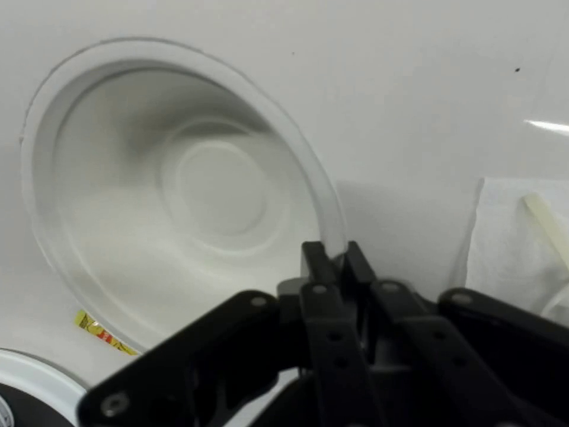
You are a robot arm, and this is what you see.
Query: The spot at x=495, y=147 is how far from the camera (m)?
Result: 0.298 m
Query: The spot at x=489, y=121 — depth (m)?
Result: 0.292 m
Query: The spot at x=483, y=295 is how far from the camera (m)?
Result: 0.127 m
Query: The spot at x=183, y=33 closer than 0.6 m to the lens? True or false?
Result: true
